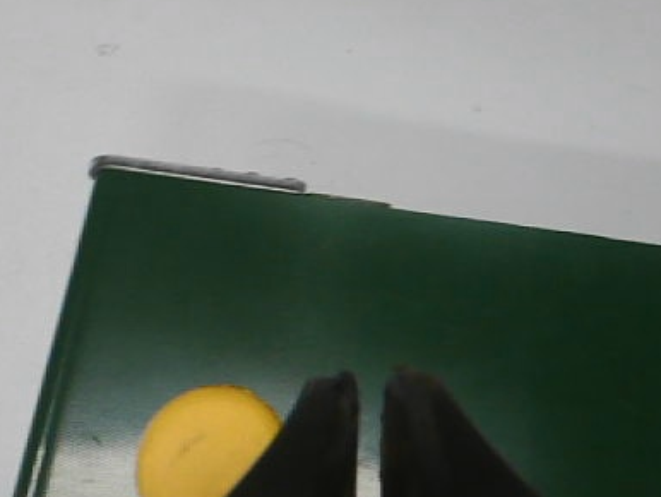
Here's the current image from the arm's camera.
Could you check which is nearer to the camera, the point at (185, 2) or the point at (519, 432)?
From the camera's viewpoint, the closer of the point at (185, 2) and the point at (519, 432) is the point at (519, 432).
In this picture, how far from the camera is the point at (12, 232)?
Seen from the camera, the point at (12, 232) lies at a depth of 37.7 cm.
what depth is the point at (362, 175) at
From the viewpoint of this photo, the point at (362, 175) is 39.4 cm away.
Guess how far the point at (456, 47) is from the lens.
The depth of the point at (456, 47) is 41.8 cm.
